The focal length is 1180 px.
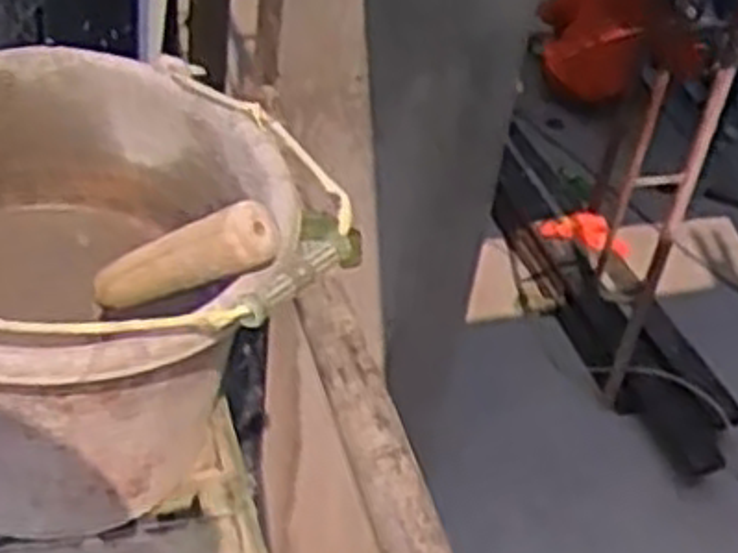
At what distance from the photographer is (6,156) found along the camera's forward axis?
0.76 m

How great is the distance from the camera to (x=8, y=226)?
2.517 feet

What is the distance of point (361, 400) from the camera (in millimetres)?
794

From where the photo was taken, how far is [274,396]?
6.767 ft

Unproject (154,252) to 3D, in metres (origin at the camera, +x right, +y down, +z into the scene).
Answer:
(-0.112, -0.013, 0.612)

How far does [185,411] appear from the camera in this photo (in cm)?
65.4

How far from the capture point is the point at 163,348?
1.798 feet

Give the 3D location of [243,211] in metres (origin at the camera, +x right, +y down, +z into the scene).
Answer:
(-0.061, -0.031, 0.569)

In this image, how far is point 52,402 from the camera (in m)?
0.57

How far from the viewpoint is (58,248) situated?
2.526ft

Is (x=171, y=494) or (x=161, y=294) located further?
(x=171, y=494)

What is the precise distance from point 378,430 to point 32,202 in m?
0.28

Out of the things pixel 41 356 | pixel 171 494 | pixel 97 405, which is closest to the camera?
pixel 41 356

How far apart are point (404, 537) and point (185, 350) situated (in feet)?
0.73

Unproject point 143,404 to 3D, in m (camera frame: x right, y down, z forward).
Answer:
(-0.116, 0.066, 0.602)

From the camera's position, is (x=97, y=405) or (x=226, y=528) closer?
(x=97, y=405)

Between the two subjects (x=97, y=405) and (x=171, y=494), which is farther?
(x=171, y=494)

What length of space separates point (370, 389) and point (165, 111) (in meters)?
0.23

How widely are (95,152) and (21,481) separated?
0.769ft

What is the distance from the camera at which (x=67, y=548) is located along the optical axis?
681 millimetres

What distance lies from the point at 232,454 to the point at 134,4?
0.53 m

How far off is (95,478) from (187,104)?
0.23 metres

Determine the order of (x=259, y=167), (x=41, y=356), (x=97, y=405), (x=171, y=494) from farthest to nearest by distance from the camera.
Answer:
(x=171, y=494) → (x=259, y=167) → (x=97, y=405) → (x=41, y=356)
